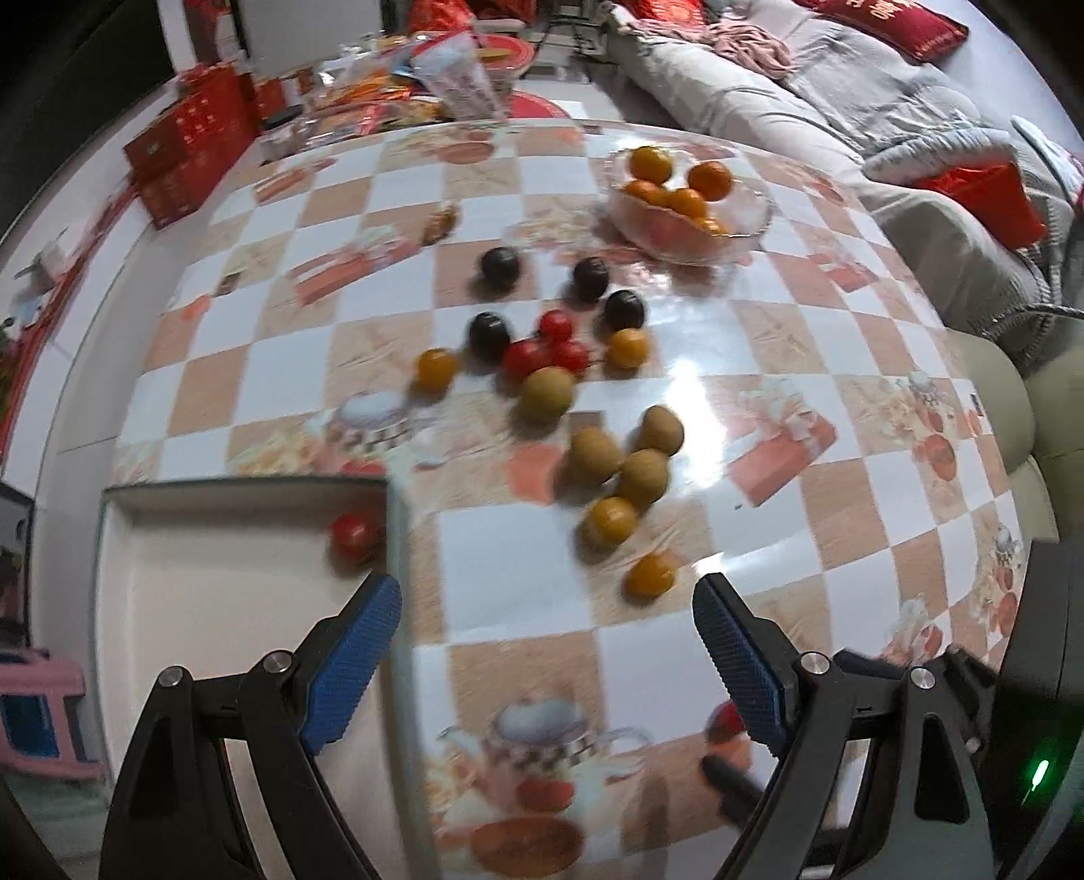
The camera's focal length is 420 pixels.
How wide is the matte tan round fruit located at (596, 456), for grasping purposes?
(a) 3 mm
(b) 24 mm
(c) 6 mm
(d) 12 mm
Answer: (b) 24 mm
Determine whether the yellow-orange round fruit located at (649, 163) or the red cherry tomato located at (525, 355) is closer to the camera.
(a) the yellow-orange round fruit
(b) the red cherry tomato
Answer: (b) the red cherry tomato
What's the spatial distance between the matte tan round fruit located at (596, 456) and the yellow-orange round fruit located at (649, 163)?
(a) 236 mm
(b) 408 mm
Answer: (a) 236 mm
